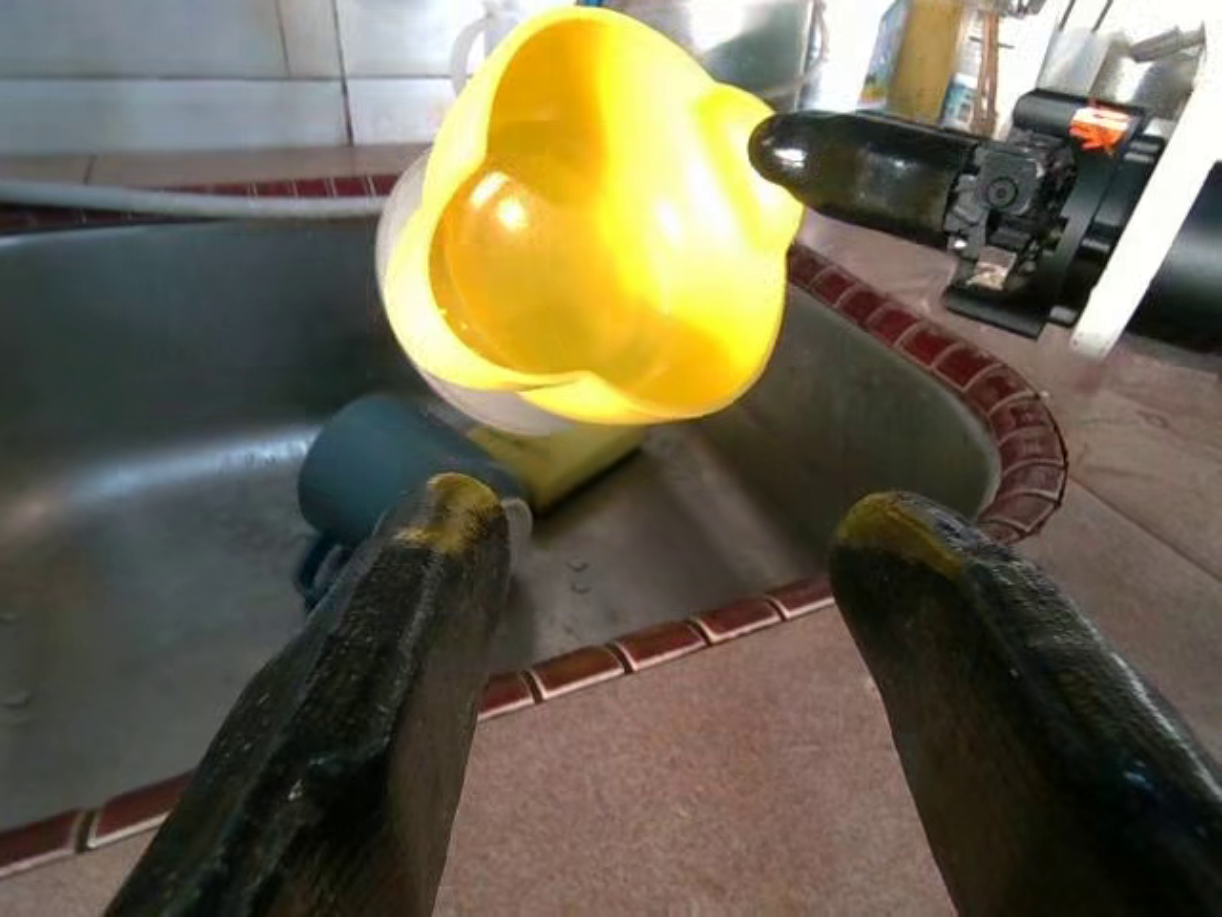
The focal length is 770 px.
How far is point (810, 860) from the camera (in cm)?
13.1
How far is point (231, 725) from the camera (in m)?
0.063
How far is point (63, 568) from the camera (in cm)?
36.0
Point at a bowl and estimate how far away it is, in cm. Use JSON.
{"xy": [590, 228], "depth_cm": 24.6}
